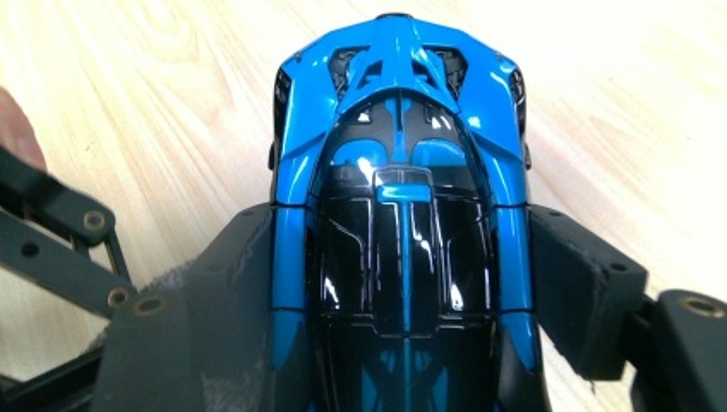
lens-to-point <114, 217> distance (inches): 4
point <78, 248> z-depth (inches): 4
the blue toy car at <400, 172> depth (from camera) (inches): 3
